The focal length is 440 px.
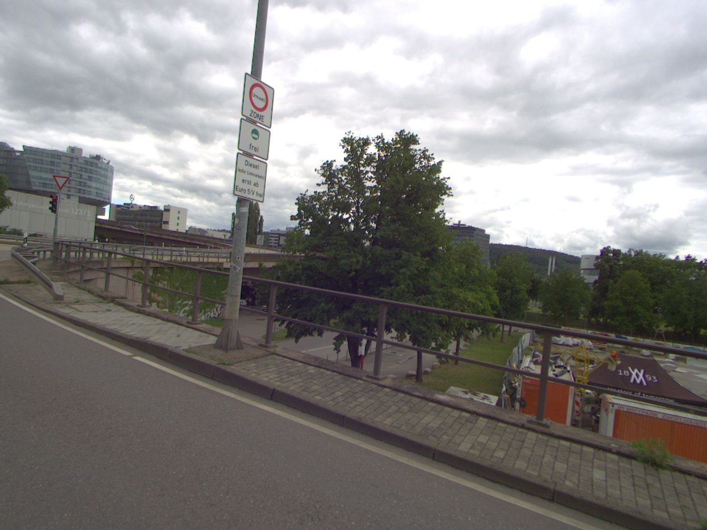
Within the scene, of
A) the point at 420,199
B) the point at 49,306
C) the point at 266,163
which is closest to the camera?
the point at 266,163

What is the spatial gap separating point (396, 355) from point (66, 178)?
93.7ft

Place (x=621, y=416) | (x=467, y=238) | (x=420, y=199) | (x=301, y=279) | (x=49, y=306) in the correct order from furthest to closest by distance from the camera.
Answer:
(x=467, y=238), (x=420, y=199), (x=301, y=279), (x=621, y=416), (x=49, y=306)

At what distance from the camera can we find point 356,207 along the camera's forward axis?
2194 centimetres

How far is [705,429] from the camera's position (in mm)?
14502

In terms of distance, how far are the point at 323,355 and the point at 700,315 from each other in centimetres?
5708

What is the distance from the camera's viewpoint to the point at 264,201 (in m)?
6.52

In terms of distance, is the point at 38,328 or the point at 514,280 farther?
the point at 514,280

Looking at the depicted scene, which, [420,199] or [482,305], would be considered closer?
[420,199]

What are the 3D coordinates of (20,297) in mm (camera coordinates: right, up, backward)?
(-7346, -696, -9353)

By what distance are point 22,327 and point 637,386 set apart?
25905 mm

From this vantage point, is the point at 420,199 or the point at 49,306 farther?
the point at 420,199

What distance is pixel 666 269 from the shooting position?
78.5 metres

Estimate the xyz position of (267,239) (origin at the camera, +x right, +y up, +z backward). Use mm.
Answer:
(-14621, 4132, -73334)

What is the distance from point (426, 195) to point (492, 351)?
3093cm

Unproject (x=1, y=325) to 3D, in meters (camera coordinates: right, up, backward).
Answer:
(-5.59, -0.92, -6.71)

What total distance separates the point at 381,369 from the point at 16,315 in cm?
2780

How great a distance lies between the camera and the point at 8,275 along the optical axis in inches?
489

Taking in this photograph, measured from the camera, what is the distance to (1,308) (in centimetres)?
799

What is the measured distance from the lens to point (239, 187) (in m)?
6.10

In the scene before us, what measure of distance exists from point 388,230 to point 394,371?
679 inches

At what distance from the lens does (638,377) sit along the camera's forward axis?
75.5 ft

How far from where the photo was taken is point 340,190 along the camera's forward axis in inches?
918
